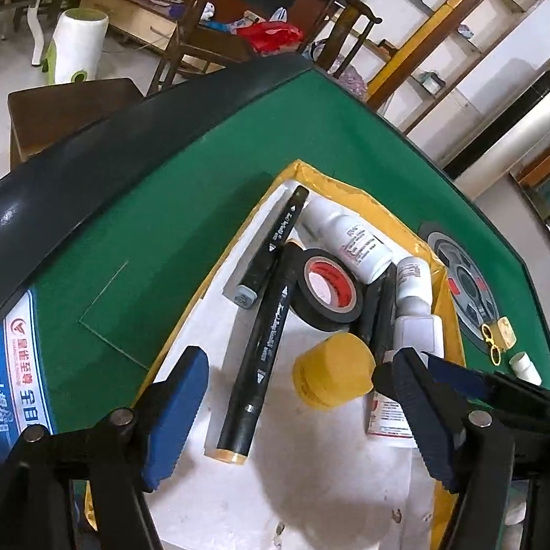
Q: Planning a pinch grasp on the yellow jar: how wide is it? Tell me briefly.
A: The yellow jar: about 50 millimeters.
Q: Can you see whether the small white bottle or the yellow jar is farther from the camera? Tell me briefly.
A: The small white bottle is the more distant one.
